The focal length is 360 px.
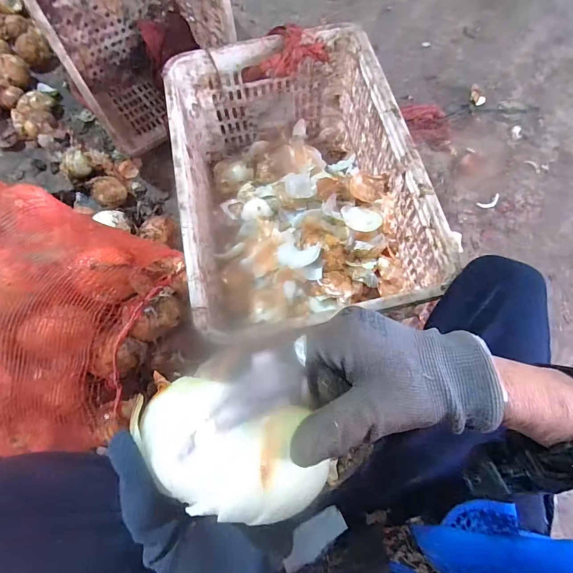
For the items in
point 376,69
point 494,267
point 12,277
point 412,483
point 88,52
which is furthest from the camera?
point 88,52

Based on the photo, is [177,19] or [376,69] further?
[177,19]

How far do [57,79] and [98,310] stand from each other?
2.793 ft

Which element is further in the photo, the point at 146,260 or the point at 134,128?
the point at 134,128

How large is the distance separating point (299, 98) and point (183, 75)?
23.2 centimetres

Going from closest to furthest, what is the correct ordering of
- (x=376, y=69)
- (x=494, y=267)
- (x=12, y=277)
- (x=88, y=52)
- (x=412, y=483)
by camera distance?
(x=412, y=483) < (x=494, y=267) < (x=12, y=277) < (x=376, y=69) < (x=88, y=52)

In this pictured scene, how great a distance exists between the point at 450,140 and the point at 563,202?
283 mm

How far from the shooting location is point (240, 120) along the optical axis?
76.0cm

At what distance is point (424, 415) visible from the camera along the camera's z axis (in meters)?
0.196

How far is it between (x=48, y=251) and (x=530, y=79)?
116.4 cm

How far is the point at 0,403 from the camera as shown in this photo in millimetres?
486

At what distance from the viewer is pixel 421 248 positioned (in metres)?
0.546

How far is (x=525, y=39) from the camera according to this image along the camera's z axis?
97.2 centimetres

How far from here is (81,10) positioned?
831 millimetres

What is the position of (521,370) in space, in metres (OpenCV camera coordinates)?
(0.142, 0.051, 0.216)

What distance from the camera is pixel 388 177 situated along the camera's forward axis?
2.009 ft

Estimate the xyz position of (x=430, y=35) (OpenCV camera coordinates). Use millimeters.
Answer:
(408, -712, 1015)

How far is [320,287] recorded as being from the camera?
1.856 feet

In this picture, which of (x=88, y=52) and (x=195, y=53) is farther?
(x=88, y=52)

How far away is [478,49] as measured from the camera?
3.170 feet

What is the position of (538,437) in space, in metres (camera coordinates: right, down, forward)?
(0.152, 0.091, 0.216)

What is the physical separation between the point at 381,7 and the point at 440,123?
50.7 cm

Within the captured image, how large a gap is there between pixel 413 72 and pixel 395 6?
0.954 feet
